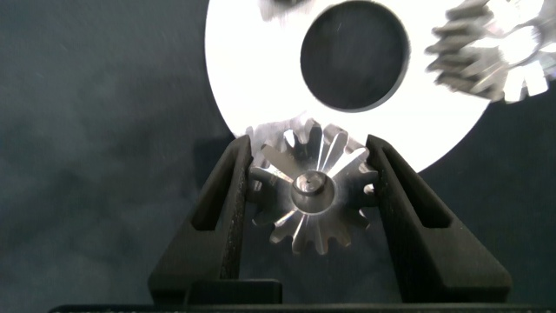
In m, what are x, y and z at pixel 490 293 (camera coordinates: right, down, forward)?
(0.046, 0.030, 0.061)

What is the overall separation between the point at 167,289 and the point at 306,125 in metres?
0.07

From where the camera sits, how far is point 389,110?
0.453ft

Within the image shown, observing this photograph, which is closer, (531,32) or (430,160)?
(531,32)

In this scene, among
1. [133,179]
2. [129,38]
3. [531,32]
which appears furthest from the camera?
[133,179]

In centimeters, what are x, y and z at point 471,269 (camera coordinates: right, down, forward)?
(4.4, 2.6, 6.4)

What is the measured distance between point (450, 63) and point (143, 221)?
183mm

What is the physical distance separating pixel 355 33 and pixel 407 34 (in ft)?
0.07

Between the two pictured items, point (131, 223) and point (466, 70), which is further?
point (131, 223)

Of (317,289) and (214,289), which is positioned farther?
(317,289)

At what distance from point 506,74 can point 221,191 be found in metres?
0.11

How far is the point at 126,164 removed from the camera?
15.8 centimetres

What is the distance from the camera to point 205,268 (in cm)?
6.6

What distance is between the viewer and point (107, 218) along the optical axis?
0.17m

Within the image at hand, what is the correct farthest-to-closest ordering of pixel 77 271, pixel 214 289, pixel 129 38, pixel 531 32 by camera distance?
pixel 77 271 > pixel 129 38 > pixel 531 32 > pixel 214 289

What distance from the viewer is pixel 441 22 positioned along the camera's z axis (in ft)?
0.41

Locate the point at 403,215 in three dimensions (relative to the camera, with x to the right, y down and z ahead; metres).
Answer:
(0.036, 0.017, 0.082)

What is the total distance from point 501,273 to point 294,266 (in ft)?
0.43

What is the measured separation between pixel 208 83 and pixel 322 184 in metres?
0.08

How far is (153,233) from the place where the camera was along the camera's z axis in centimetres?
17.5

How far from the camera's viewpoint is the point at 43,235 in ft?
0.58

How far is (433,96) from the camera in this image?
0.439 feet

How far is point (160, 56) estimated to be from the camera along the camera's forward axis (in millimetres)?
136
